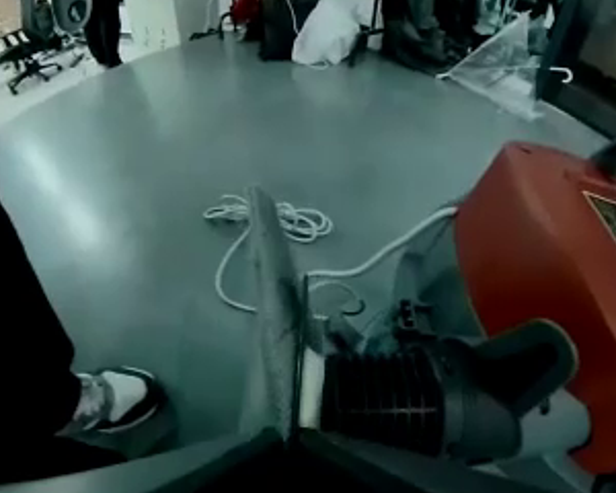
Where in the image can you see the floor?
(x=138, y=165)
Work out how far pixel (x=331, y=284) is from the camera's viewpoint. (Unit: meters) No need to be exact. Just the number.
0.65
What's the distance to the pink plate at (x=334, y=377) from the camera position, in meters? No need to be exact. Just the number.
No pink plate visible
